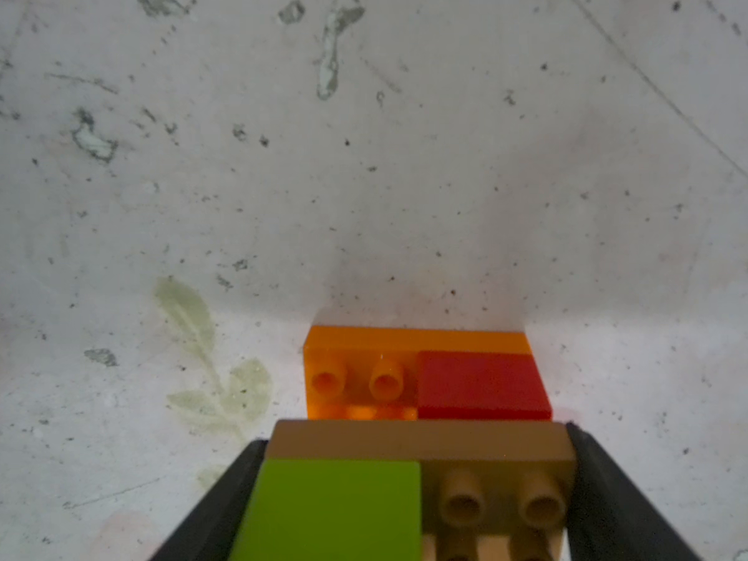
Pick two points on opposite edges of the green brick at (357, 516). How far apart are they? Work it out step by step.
Actual span ≈ 3.1 cm
Edge pixels: (244, 514), (419, 518)
Span in the image = √((419 - 244)² + (518 - 514)²) = 175 px
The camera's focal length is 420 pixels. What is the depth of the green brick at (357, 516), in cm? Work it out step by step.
Depth = focal length × actual span / span in the image = 420 × 3.1 / 175 = 7.4 cm
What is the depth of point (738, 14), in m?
0.095
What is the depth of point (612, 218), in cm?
11.2
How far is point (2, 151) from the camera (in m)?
0.109
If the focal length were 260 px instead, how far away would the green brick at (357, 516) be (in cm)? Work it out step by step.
Depth = focal length × actual span / span in the image = 260 × 3.1 / 175 = 4.6 cm
